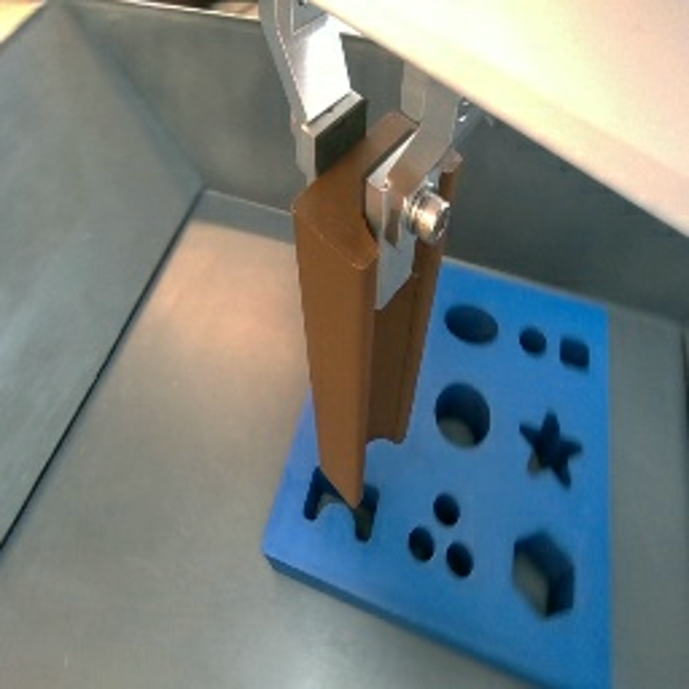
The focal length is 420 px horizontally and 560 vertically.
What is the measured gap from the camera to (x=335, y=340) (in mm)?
143

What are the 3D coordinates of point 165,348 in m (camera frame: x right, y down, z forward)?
(-0.175, 0.003, 0.429)

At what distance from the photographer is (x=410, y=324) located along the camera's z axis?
17.0 cm

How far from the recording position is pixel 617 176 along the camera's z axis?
66 millimetres

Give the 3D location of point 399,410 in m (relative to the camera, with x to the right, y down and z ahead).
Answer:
(0.031, 0.024, 0.207)

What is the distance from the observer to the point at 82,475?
1.239 feet

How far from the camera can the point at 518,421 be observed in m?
0.32

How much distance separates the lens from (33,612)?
1.091ft

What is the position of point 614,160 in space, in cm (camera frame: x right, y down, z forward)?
(4.4, -2.2, 6.5)

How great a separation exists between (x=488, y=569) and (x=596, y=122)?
266 mm

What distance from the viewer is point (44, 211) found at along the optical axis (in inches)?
15.87

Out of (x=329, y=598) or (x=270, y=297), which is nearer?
(x=329, y=598)

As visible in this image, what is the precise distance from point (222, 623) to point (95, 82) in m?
0.43

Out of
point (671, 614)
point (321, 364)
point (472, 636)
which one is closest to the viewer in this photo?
point (321, 364)

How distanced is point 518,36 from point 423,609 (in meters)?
0.27

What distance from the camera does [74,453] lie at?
0.39 m

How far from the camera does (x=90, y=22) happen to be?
0.45 m

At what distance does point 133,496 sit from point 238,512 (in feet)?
0.32

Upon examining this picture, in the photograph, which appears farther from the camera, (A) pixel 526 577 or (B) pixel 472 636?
(A) pixel 526 577

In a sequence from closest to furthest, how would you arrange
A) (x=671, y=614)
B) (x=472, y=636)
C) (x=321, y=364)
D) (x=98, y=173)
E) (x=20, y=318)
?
(x=321, y=364) < (x=472, y=636) < (x=671, y=614) < (x=20, y=318) < (x=98, y=173)

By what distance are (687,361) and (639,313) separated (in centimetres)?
5.1

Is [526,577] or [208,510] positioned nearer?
[526,577]

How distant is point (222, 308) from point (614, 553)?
39.1 cm
